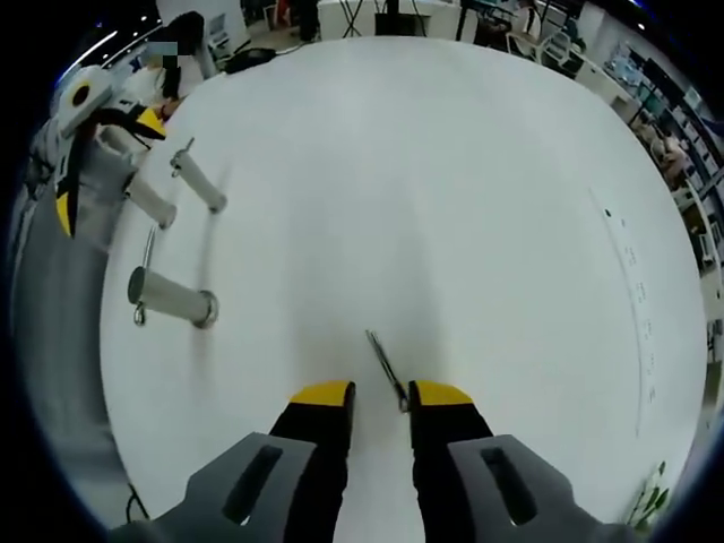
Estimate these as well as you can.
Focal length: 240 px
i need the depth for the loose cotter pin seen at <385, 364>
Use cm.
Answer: Roughly 12.5 centimetres from the viewpoint.
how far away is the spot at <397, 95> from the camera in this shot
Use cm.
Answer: The depth is 20.4 centimetres.
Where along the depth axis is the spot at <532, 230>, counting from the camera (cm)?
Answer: Close to 15.1 centimetres.
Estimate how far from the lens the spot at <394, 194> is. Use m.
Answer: Its depth is about 0.159 metres.
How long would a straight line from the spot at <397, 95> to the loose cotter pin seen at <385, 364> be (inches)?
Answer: 10.1 inches or so.
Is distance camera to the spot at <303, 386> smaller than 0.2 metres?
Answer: Yep
